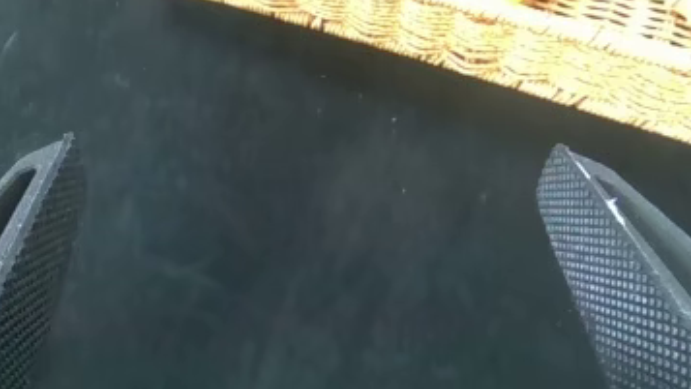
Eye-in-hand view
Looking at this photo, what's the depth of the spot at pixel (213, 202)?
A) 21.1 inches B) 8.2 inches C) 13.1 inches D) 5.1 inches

C

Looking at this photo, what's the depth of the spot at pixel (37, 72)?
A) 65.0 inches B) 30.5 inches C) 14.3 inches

C

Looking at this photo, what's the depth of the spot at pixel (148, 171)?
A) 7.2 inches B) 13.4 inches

B

